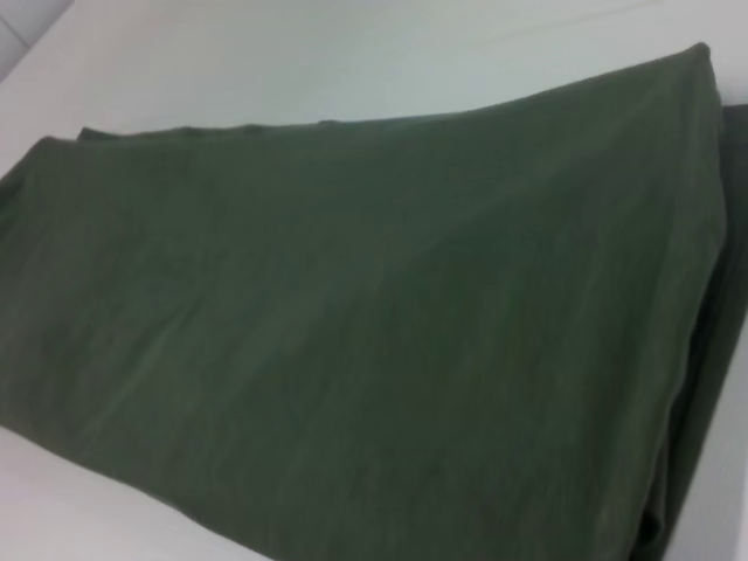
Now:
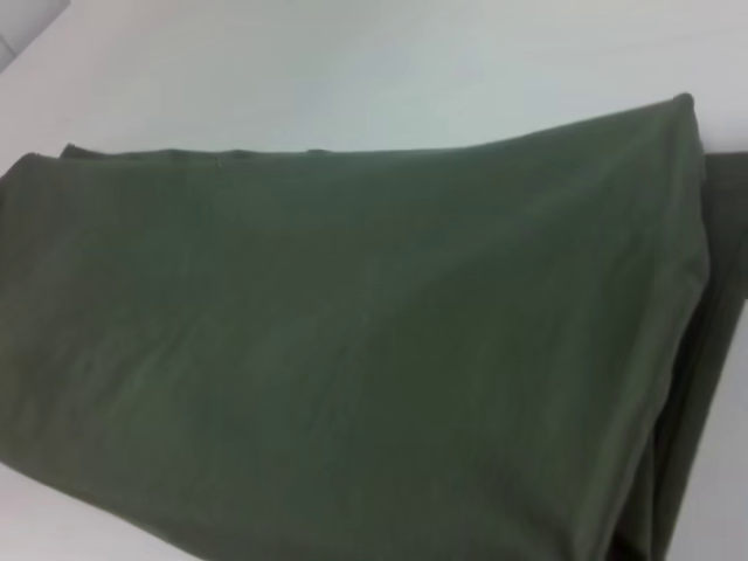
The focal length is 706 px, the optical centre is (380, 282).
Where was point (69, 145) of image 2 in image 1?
[85, 128]
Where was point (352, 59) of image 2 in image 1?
[363, 28]
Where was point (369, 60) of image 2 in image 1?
[380, 28]
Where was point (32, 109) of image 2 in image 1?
[46, 96]
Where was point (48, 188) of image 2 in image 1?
[64, 171]
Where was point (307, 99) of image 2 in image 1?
[319, 71]
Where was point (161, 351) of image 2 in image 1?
[180, 322]
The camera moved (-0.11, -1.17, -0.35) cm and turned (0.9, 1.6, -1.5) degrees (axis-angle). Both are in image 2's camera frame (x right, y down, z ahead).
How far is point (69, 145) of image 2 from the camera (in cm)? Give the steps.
Same point in image 1: (85, 128)
Lens distortion: small
Corrected for the turn = (85, 128) rotated by (-0.9, -1.6, 1.5) degrees = (67, 130)
Disparity in y = 130 − 145 = -15 px
Pixels from centre = 130 − 282 = -152 px
Depth = (focal length × move down − pixels from centre × move ahead) / disparity = (706 × (-1.17) − (-152) × (-0.35)) / (-15) = (-826.02 − 53.2) / (-15) = -879.22 / (-15) = 58.6 cm
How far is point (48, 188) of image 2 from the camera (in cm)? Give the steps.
Same point in image 1: (64, 171)
Lens distortion: small
Corrected for the turn = (64, 171) rotated by (-0.9, -1.6, 1.5) degrees = (44, 172)
Disparity in y = 172 − 188 = -16 px
Pixels from centre = 172 − 282 = -110 px
Depth = (focal length × move down − pixels from centre × move ahead) / disparity = (706 × (-1.17) − (-110) × (-0.35)) / (-16) = (-826.02 − 38.5) / (-16) = -864.52 / (-16) = 54.0 cm
